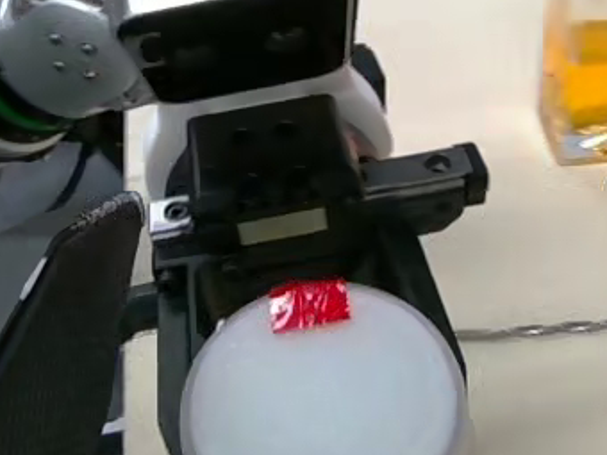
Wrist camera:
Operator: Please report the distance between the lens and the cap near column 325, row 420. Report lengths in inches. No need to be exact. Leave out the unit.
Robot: 4
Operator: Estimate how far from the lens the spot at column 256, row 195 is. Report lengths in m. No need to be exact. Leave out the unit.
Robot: 0.14
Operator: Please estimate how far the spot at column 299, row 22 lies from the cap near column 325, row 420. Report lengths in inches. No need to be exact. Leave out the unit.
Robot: 3
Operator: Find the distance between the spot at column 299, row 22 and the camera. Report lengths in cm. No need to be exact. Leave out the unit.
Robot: 12
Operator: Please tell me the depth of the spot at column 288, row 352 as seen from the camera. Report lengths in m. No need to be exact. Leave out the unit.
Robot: 0.10
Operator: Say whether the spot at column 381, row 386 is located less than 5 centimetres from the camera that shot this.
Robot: No.
